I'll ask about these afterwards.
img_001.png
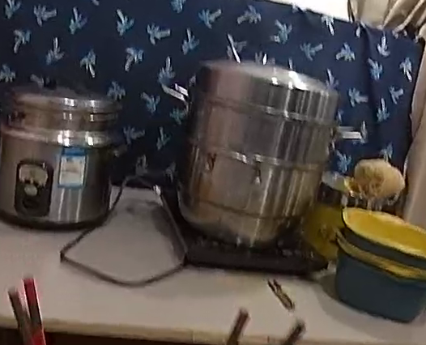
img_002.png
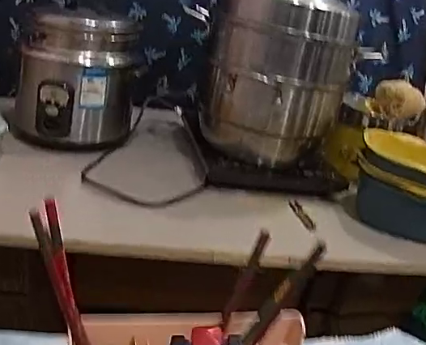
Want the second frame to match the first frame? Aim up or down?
Up.
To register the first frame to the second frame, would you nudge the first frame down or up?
Up.
